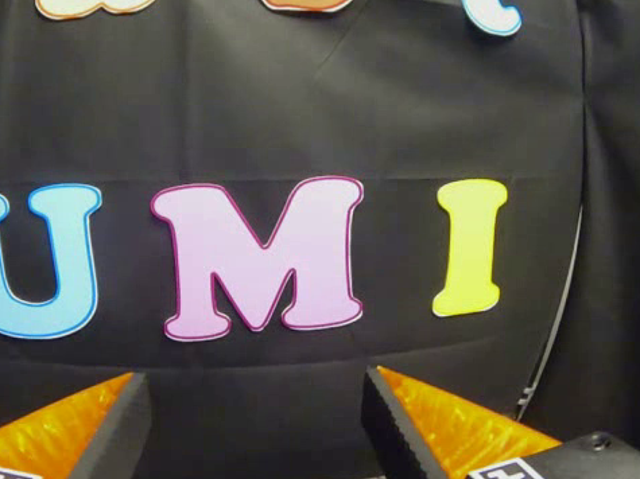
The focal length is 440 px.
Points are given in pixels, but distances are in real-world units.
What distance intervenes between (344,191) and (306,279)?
0.185 metres

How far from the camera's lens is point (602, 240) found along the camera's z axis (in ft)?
2.921

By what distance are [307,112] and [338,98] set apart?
64 mm

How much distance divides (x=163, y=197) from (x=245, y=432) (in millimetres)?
533

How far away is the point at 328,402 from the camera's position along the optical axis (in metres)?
0.810

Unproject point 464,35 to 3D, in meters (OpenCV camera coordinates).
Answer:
(0.312, -0.465, 0.783)

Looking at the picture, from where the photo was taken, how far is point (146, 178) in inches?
26.37

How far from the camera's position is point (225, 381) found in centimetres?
75.2

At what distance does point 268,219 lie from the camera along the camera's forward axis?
73.3 cm

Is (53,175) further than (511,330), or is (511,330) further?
(511,330)

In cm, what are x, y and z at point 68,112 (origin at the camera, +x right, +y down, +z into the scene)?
(-41.4, -23.8, 61.7)

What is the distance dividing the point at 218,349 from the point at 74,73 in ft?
1.988

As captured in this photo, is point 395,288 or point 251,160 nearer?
point 251,160

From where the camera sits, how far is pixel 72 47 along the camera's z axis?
0.600 m

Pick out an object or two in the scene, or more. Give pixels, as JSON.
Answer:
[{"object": "thin cord", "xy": [557, 323]}]

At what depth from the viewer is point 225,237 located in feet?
2.355

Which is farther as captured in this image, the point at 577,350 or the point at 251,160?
the point at 577,350

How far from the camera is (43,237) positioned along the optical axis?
63.5cm
